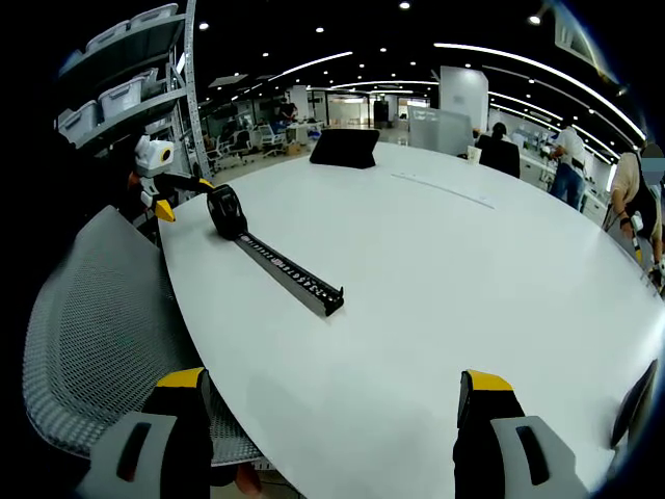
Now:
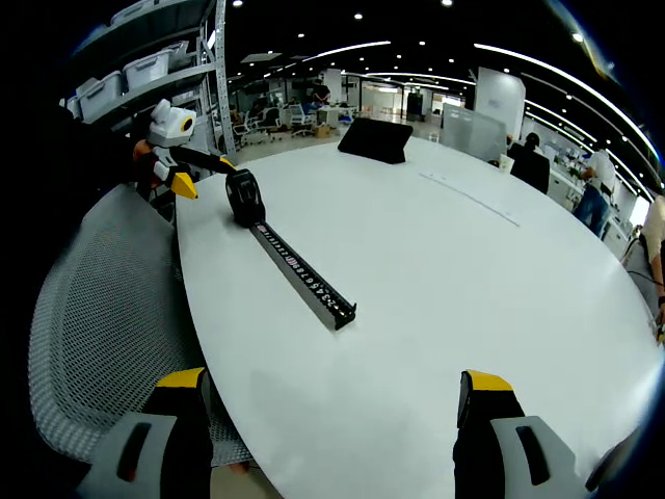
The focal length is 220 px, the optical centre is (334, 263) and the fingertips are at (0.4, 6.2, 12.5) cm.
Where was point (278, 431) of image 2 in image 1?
[279, 430]
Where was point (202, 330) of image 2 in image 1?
[196, 333]
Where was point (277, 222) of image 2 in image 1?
[259, 231]
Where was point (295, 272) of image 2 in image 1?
[282, 271]
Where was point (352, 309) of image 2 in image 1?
[340, 294]
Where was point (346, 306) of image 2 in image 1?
[333, 292]
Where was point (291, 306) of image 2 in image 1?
[279, 301]
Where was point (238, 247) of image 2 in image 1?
[224, 258]
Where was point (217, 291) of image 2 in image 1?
[208, 297]
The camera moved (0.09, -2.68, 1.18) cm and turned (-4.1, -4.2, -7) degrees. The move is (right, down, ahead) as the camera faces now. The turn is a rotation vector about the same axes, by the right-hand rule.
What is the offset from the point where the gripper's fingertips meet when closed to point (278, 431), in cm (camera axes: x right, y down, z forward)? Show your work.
In image 1: (279, 430)
Lens distortion: too large to triangulate
Estimated depth ≈ 13.3 cm
Right of the camera ≈ -4.4 cm
Down from the camera ≈ 13.3 cm
Offset = (right, down, depth) − fingertips = (-4.4, 13.3, 13.3) − (0.4, 6.2, 12.5) = (-4.8, 7.1, 0.8) cm
If I closed now, would that point be between the fingertips? no
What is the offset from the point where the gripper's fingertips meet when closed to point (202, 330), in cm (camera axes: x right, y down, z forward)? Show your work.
In image 1: (196, 333)
Lens distortion: large, but it has little effect on this depth
With the camera's turn undone = (196, 333) rotated by (4.1, 4.2, 7) degrees = (214, 298)
Disparity in y = 298 − 330 = -32 px
Pixels from centre = 298 − 263 = 35 px
Depth = (focal length × move down − pixels from centre × move ahead) ÷ disparity = (220 × (-2.68) − 35 × 1.18) ÷ (-32) = (-589.6 − 41.3) ÷ (-32) = -630.9 ÷ (-32) = 19.7 cm
Right of the camera ≈ -14.2 cm
Down from the camera ≈ 7.1 cm
Offset = (right, down, depth) − fingertips = (-14.2, 7.1, 19.7) − (0.4, 6.2, 12.5) = (-14.6, 0.9, 7.2) cm
If I closed now, would that point be between the fingertips? no
